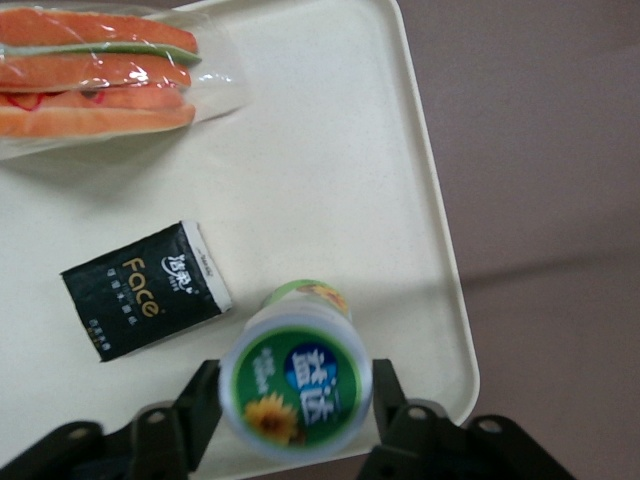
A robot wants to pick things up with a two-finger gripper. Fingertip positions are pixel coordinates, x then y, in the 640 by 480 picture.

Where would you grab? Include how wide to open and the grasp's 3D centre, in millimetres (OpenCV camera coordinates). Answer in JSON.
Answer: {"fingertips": [[132, 233], [181, 339]], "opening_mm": 67, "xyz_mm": [-97, 27, 222]}

